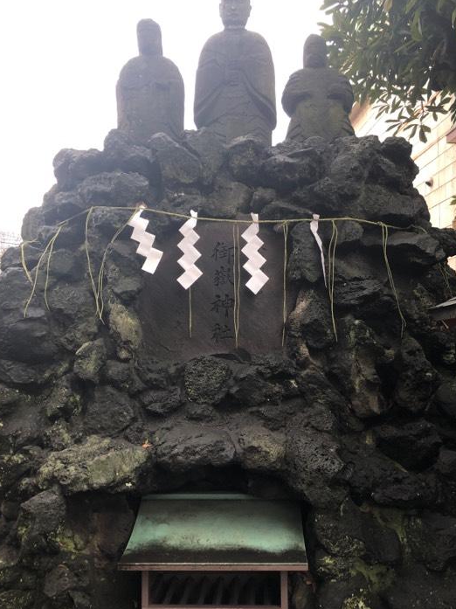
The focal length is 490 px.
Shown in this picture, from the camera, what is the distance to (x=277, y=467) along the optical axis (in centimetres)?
421

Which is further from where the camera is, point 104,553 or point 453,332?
point 453,332

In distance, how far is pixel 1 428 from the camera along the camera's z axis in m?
4.46

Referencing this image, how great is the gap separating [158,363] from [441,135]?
14001 millimetres

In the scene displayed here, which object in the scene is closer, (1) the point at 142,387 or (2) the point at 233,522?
(2) the point at 233,522

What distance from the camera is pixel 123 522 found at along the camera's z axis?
4242 mm

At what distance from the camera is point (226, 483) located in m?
4.54

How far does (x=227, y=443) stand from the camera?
172 inches

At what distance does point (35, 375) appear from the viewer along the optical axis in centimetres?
475

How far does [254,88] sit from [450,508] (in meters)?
5.46

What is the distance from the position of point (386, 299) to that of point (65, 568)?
383 centimetres

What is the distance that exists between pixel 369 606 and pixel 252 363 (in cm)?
231

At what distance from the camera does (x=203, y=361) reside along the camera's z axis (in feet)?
16.0

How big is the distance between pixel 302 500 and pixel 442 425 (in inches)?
67.9

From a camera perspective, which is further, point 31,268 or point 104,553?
point 31,268

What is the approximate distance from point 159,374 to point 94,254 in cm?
145

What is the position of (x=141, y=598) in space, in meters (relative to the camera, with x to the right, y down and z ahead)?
(-0.68, 2.34, 3.82)

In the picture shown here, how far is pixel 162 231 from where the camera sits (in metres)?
5.35

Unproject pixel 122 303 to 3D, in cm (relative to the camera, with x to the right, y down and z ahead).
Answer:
(-108, -1, 499)

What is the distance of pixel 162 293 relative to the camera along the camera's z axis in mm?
5282

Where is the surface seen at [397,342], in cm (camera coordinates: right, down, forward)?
(177, 39, 508)
